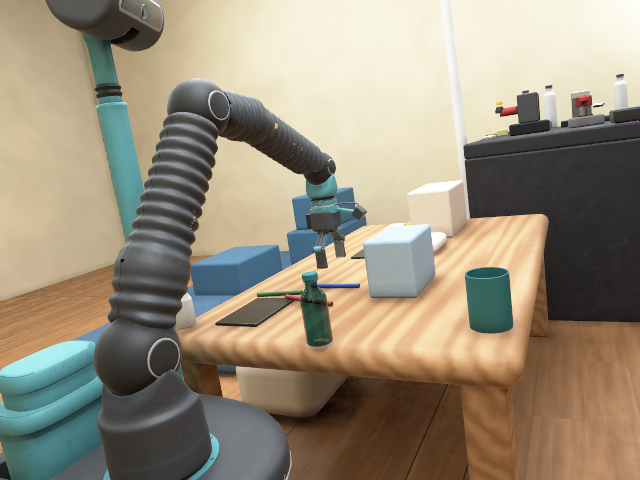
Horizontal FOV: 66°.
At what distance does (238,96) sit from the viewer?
89.8 cm

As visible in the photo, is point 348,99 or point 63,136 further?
point 63,136

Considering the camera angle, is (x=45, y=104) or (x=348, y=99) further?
(x=45, y=104)

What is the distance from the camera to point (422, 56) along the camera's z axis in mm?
3384

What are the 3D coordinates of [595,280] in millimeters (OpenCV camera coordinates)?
(1048, 154, 1874)

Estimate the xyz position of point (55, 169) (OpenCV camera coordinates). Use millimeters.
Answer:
(-2373, -632, 4419)

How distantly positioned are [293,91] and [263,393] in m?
2.868

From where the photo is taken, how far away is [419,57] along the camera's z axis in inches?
133.64

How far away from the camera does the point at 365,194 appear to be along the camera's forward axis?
12.445ft

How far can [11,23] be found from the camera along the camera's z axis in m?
4.131

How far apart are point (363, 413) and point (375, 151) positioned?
250.0 cm

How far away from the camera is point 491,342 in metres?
0.787

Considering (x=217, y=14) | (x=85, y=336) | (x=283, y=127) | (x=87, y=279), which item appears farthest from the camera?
(x=87, y=279)

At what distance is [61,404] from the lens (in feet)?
2.627

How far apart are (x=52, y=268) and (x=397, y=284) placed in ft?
13.608

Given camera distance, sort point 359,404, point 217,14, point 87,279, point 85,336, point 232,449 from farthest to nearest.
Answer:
point 87,279 → point 217,14 → point 85,336 → point 359,404 → point 232,449

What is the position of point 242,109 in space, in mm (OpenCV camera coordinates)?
(-140, -236, 891)

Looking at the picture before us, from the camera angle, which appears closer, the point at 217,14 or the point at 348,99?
the point at 348,99

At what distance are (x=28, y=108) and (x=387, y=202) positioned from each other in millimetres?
3166

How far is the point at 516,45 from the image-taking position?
3.121 meters

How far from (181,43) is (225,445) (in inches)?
161.97

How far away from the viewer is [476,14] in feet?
10.437

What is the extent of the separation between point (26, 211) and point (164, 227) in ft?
13.462
